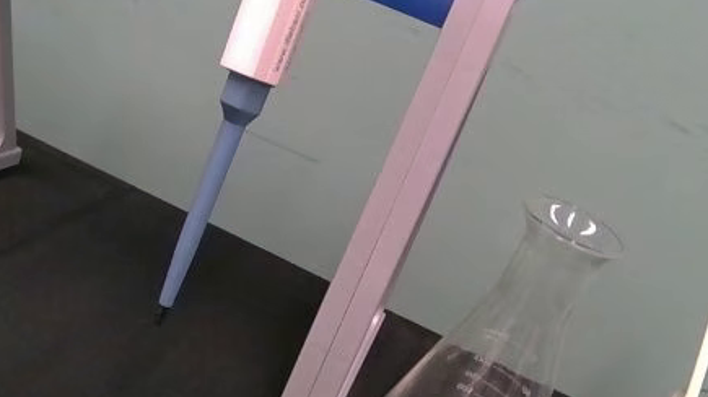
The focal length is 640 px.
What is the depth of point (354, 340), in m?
0.259
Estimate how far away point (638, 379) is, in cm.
64.9
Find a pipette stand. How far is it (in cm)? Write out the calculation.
Position in the image: (342, 332)
Opposite edges: (384, 166), (436, 189)
Apparent size = √((436 − 384)² + (189 − 166)²) = 57 px
Real size ≈ 2.2 cm
Distance from the camera = focal length × real size ÷ apparent size = 640 × 2.2 ÷ 57 = 24.7 cm
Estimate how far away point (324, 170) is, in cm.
70.2
